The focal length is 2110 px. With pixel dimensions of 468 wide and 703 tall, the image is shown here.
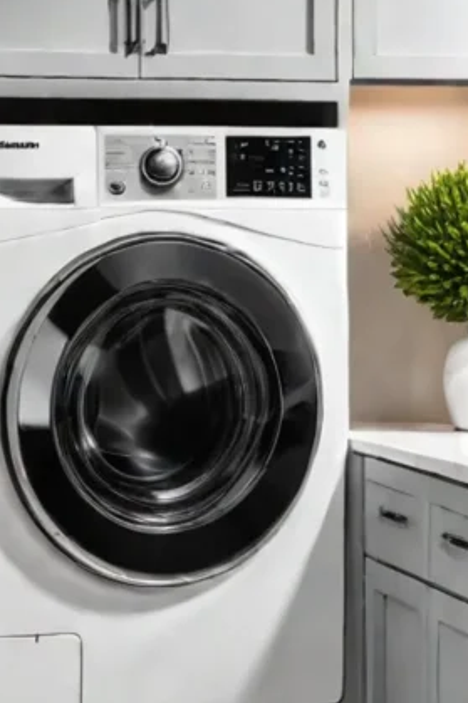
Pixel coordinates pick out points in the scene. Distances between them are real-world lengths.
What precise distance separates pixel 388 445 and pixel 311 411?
173 millimetres

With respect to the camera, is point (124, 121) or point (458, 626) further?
point (124, 121)

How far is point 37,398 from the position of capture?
13.0ft

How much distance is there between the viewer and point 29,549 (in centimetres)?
398

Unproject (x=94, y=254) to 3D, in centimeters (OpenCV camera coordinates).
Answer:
(-26, -18, 399)

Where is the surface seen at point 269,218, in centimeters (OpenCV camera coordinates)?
(7, -26, 409)

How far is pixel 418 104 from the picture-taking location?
4.64m

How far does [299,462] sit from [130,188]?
2.05ft

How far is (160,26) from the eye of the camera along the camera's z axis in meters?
4.08

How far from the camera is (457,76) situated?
4236mm

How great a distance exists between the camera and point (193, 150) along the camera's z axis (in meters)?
4.06

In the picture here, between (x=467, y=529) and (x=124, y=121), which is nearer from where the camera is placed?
(x=467, y=529)

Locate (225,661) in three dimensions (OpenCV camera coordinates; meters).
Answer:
(-0.02, 0.60, 4.11)

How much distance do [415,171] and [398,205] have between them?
0.27 feet

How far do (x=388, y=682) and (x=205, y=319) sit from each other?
0.79 m

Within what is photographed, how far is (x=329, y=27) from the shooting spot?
13.6 feet

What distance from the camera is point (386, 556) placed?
4.06 metres

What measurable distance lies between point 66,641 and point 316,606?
50 centimetres

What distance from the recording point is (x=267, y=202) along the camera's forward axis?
4087 mm

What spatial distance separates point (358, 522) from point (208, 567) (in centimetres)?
32
